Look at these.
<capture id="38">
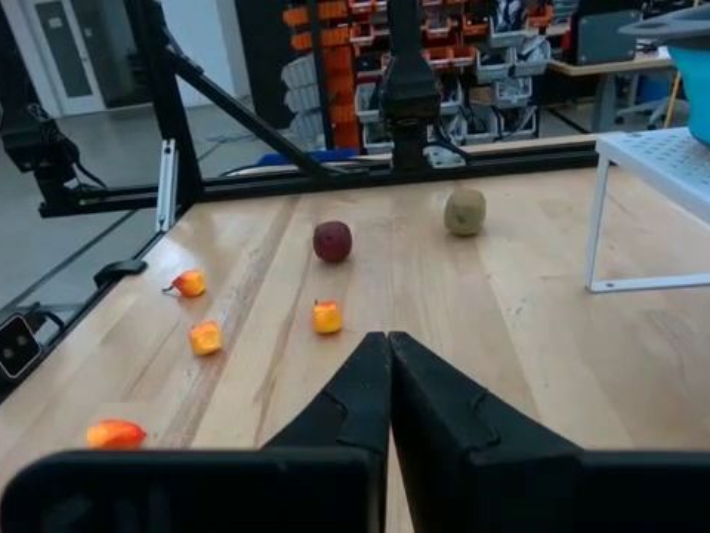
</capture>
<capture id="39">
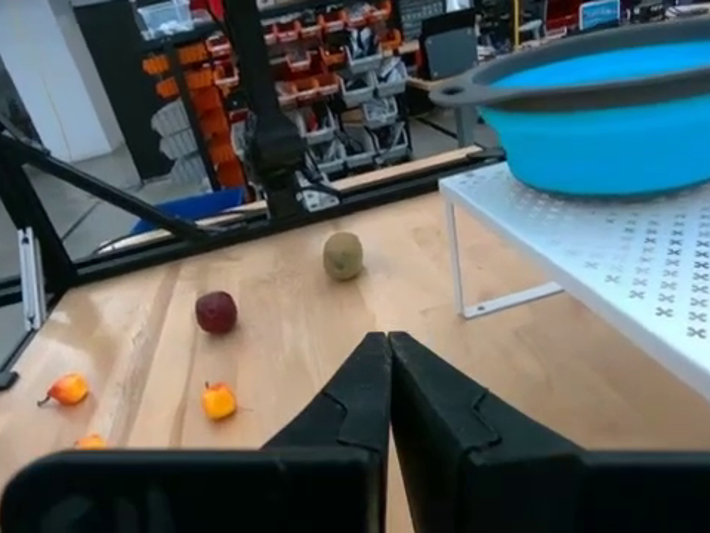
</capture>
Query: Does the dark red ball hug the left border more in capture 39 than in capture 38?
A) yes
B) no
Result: A
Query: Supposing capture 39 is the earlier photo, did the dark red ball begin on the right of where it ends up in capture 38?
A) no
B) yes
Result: A
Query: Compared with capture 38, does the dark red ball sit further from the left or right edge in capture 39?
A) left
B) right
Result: B
